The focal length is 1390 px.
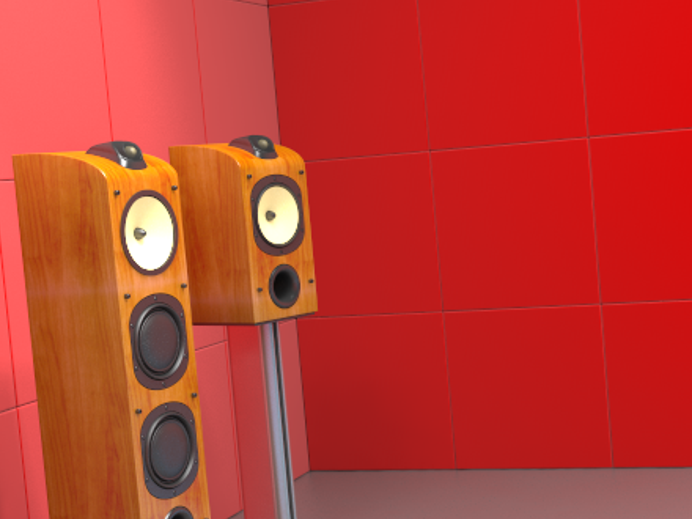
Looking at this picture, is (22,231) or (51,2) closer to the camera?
(22,231)

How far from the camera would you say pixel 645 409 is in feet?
13.5

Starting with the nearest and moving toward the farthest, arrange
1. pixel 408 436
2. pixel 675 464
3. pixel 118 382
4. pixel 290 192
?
pixel 118 382 → pixel 290 192 → pixel 675 464 → pixel 408 436

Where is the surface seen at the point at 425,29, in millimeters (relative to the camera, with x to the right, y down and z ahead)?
(244, -705, 4263)

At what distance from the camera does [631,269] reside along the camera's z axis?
161 inches

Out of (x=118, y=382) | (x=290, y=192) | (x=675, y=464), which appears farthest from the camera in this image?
(x=675, y=464)

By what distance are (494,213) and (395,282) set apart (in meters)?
0.39

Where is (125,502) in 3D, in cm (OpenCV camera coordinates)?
(-41, 45, 263)

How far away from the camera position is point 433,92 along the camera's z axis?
4273 millimetres

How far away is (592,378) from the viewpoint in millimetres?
4165

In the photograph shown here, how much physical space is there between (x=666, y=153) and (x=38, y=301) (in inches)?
80.9

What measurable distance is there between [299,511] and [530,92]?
1.41 metres

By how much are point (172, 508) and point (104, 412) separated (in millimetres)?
230

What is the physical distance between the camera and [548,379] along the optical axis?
422 cm

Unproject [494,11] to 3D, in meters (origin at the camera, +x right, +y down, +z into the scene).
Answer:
(0.45, -0.75, 4.18)

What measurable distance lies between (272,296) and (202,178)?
0.31 meters

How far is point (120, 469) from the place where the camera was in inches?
103

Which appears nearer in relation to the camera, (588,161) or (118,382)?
(118,382)

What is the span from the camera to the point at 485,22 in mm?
4192

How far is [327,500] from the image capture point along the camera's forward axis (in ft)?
13.5

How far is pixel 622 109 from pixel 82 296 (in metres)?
2.00

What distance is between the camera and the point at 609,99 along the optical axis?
4.07 m

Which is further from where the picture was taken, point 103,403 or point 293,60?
point 293,60
